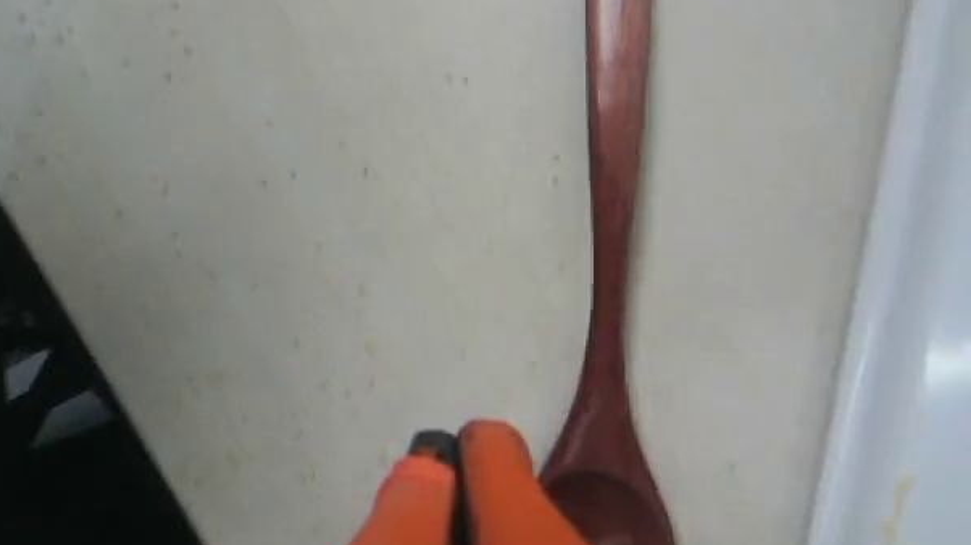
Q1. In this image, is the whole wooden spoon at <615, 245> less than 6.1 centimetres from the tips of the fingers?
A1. no

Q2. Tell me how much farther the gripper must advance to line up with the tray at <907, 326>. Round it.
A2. Roughly 7 centimetres.

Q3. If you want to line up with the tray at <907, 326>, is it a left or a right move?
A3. Right, as far as I can tell.

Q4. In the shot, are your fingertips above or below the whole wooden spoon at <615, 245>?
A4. In the shot, the fingertips are below the whole wooden spoon at <615, 245>.

